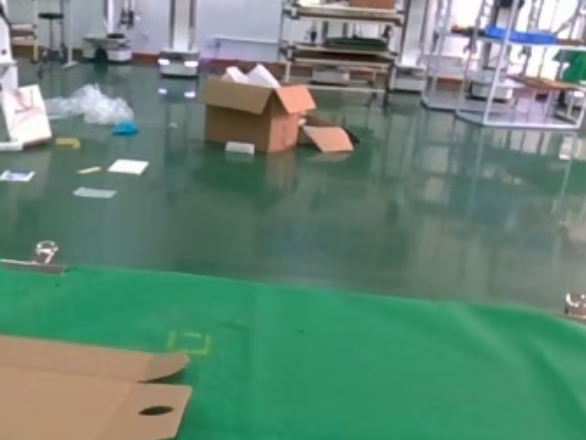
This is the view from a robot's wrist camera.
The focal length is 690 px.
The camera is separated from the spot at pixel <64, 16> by 562 cm.
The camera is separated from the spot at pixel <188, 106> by 497 cm.
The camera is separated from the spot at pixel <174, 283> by 73 cm.
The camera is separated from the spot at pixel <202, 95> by 528 cm.
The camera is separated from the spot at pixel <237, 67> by 571 cm.
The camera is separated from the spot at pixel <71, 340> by 59 cm.
